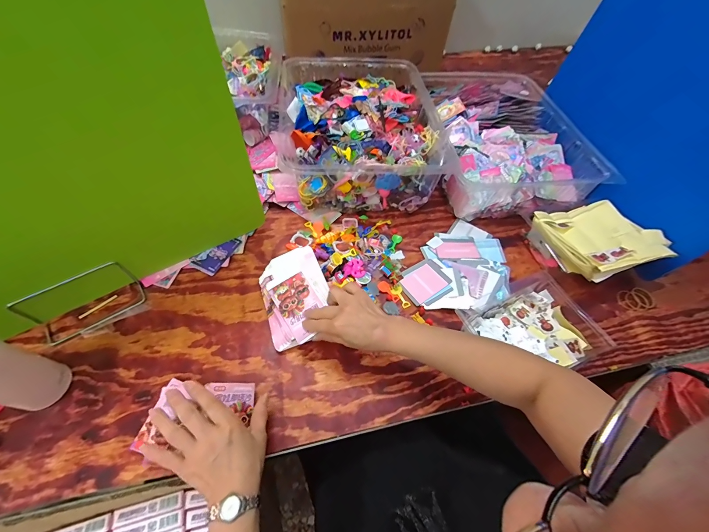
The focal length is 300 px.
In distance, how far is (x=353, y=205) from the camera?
0.655 metres

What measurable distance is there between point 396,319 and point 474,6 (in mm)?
1620

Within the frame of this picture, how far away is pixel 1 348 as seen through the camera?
0.372 metres

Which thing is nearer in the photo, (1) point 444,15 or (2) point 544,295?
(2) point 544,295

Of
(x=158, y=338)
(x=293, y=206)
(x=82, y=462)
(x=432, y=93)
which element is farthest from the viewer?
(x=432, y=93)

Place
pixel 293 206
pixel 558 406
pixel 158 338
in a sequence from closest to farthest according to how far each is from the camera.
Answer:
pixel 558 406 → pixel 158 338 → pixel 293 206

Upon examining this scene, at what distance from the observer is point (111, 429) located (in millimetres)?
433

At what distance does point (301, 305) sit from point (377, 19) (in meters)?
0.857

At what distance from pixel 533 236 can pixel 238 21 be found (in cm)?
100.0

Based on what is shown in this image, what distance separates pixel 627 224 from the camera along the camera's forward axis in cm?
58.0

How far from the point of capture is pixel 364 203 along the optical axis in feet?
2.179

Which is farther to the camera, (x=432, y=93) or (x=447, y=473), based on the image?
(x=432, y=93)

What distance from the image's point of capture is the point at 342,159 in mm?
594

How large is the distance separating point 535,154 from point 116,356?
92.8 cm

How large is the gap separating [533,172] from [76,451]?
0.935m

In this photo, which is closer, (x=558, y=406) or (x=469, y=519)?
(x=558, y=406)

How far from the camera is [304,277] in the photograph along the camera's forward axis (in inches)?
20.63

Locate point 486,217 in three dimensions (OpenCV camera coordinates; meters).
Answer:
(0.301, -0.110, 0.687)

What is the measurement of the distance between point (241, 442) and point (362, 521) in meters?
0.219

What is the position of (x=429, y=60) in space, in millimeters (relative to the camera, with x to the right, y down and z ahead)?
(240, -655, 963)

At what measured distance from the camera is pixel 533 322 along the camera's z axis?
536 mm

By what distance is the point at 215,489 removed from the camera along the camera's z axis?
336mm

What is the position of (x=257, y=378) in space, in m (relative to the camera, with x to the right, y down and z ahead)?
(-0.154, 0.179, 0.480)
